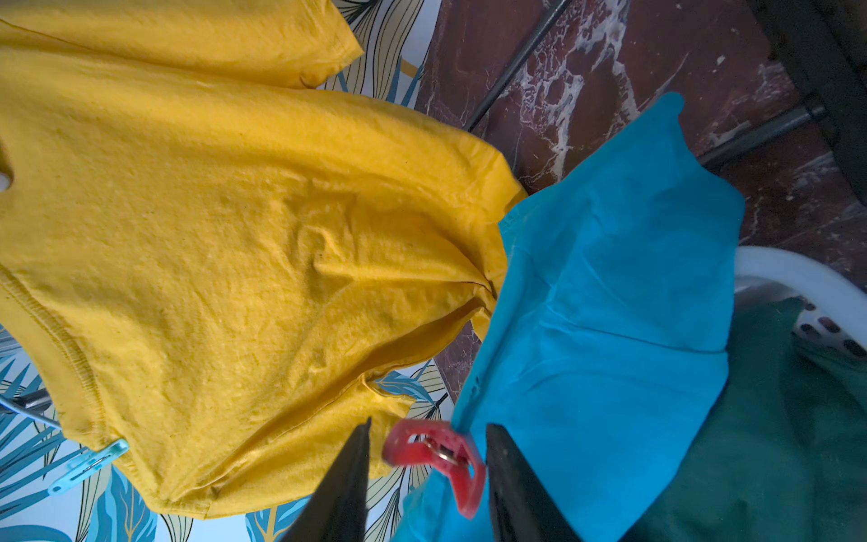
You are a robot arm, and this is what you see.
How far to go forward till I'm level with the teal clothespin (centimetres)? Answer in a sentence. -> The teal clothespin is 10.2 cm ahead.
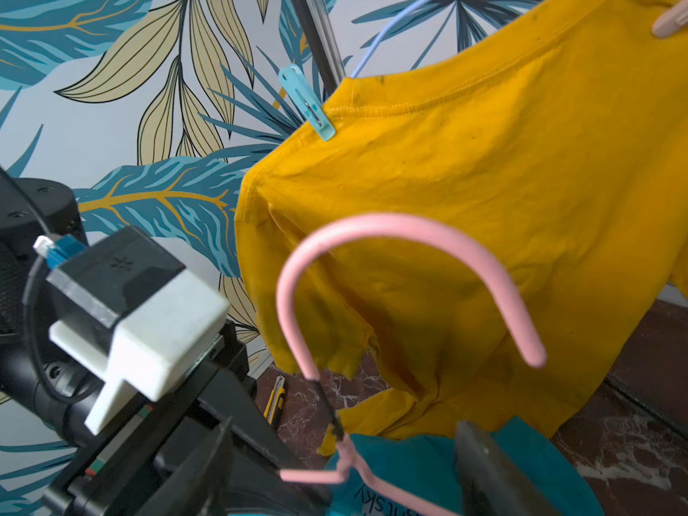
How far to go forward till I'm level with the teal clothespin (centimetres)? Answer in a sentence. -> The teal clothespin is 19.4 cm ahead.
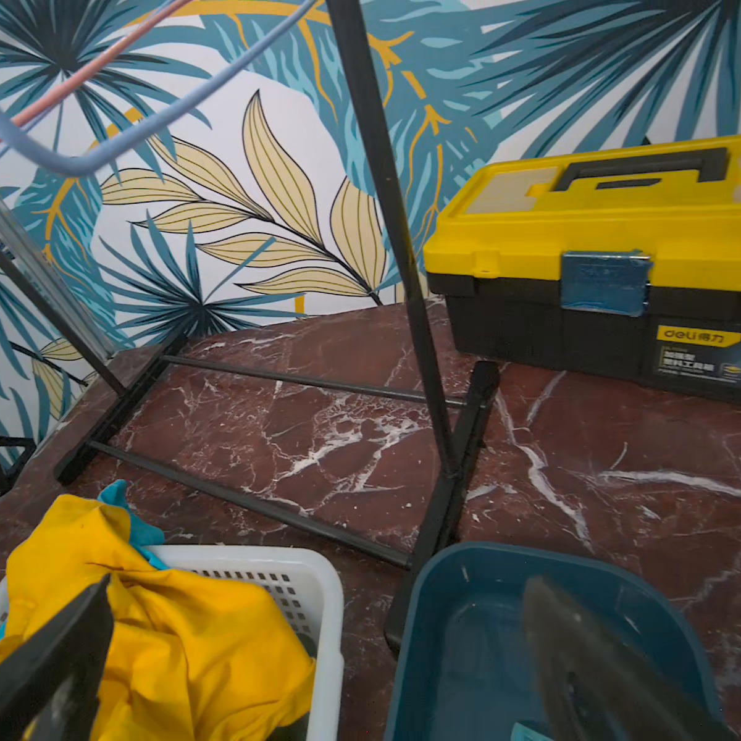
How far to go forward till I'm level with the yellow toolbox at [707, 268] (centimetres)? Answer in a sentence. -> The yellow toolbox is 25.7 cm ahead.
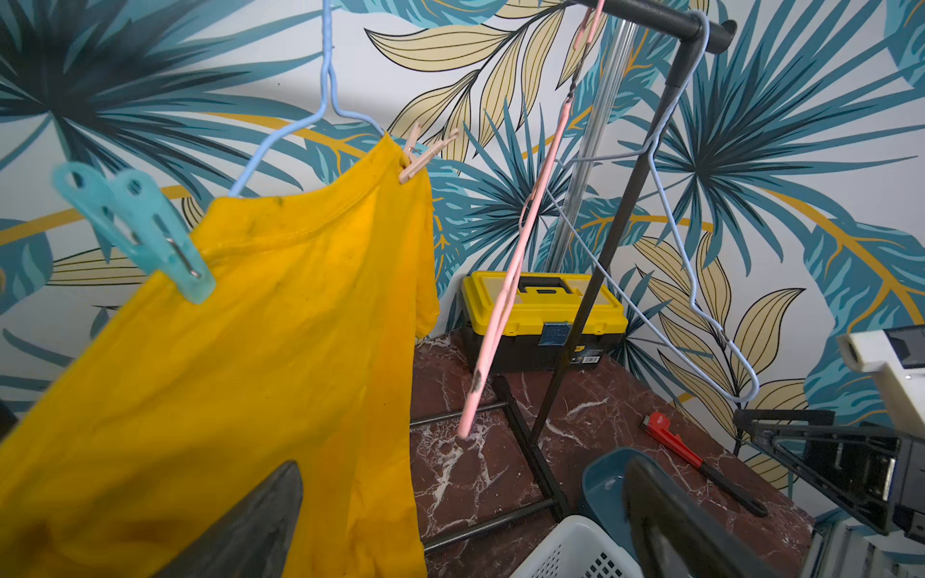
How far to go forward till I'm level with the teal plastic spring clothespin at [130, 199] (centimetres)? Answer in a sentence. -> The teal plastic spring clothespin is 3.8 cm ahead.
